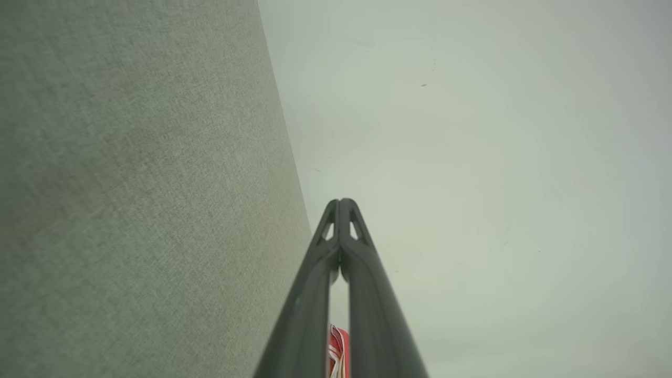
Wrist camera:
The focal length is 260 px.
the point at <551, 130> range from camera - 46.1 cm
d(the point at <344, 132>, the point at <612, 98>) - 48.6 cm
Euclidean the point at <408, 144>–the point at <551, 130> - 26.5 cm
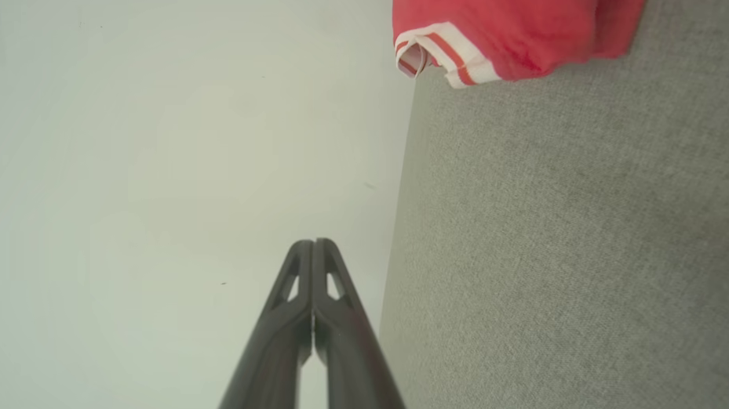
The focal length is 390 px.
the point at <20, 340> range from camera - 61.8 cm
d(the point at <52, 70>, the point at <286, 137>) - 33.0 cm
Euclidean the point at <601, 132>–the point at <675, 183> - 4.3 cm
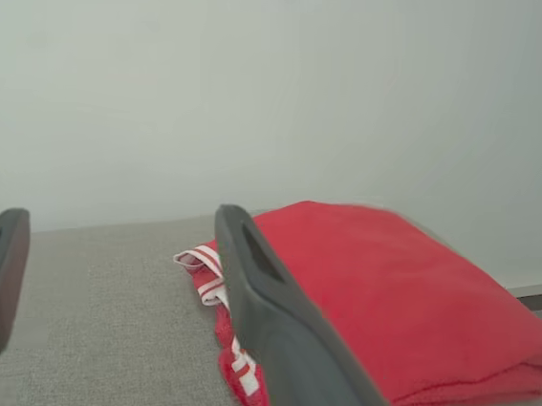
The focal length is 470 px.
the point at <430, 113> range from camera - 72.1 cm
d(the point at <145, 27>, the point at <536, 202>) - 65.3 cm
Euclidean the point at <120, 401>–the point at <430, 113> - 58.7 cm
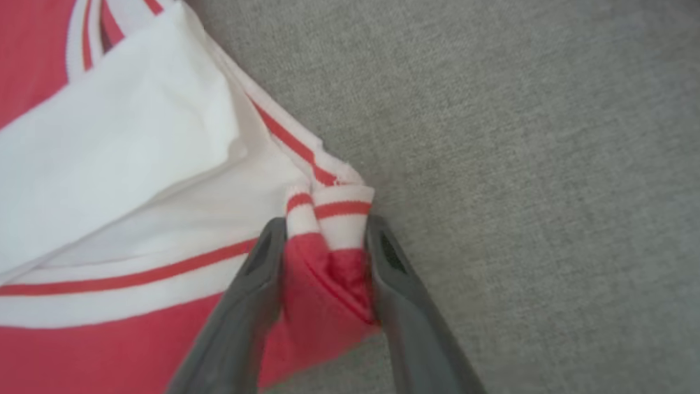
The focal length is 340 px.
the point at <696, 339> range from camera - 8.4 cm
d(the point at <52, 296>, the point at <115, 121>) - 6.6 cm
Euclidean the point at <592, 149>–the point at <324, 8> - 9.1 cm
